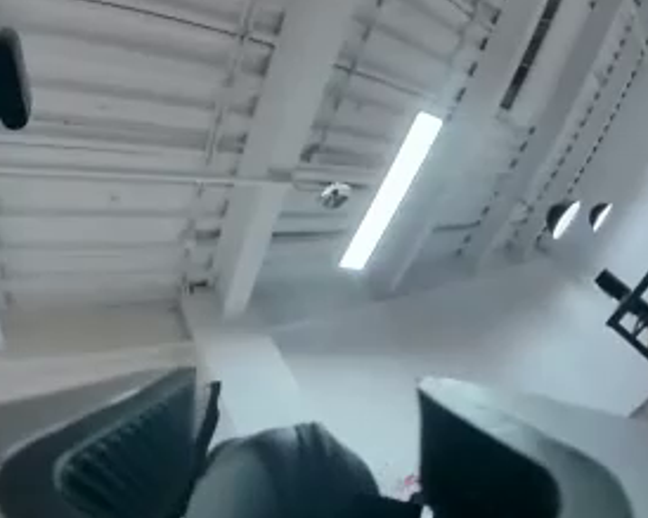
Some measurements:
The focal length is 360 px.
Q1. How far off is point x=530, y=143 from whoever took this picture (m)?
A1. 3.991 m

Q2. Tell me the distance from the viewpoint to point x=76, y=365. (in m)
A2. 2.029 m

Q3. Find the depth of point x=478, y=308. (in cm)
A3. 425.8 cm

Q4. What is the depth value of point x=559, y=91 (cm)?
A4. 357.0 cm

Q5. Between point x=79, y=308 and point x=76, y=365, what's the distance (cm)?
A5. 41.6 cm

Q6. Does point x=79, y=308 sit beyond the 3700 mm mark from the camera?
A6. no

